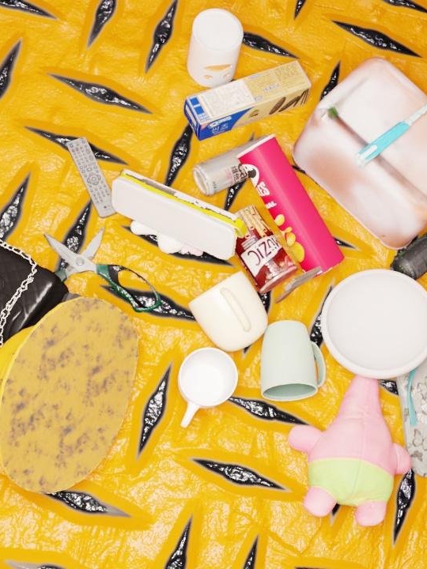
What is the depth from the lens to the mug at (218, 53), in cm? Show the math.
Opposite edges: (221, 9), (208, 87)
Physical size parallel to the image plane ≈ 12.9 cm
Size in the image = √((221 − 208)² + (87 − 9)²) = 79 px
Focal length ≈ 730 px
Depth = focal length × physical size ÷ size in the image = 730 × 12.9 ÷ 79 = 119.2 cm
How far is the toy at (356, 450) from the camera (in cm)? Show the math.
Opposite edges: (358, 375), (359, 524)
Physical size parallel to the image plane ≈ 21.9 cm
Size in the image = √((359 − 358)² + (524 − 375)²) = 149 px
Depth = focal length × physical size ÷ size in the image = 730 × 21.9 ÷ 149 = 107.3 cm
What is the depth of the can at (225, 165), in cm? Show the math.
Opposite edges: (193, 170), (267, 136)
Physical size parallel to the image plane ≈ 13.1 cm
Size in the image = √((267 − 193)² + (170 − 136)²) = 81 px
Depth = focal length × physical size ÷ size in the image = 730 × 13.1 ÷ 81 = 118.1 cm
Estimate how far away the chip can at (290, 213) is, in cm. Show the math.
Opposite edges: (254, 141), (330, 269)
Physical size parallel to the image plane ≈ 23.0 cm
Size in the image = √((330 − 254)² + (269 − 141)²) = 149 px
Depth = focal length × physical size ÷ size in the image = 730 × 23.0 ÷ 149 = 112.7 cm
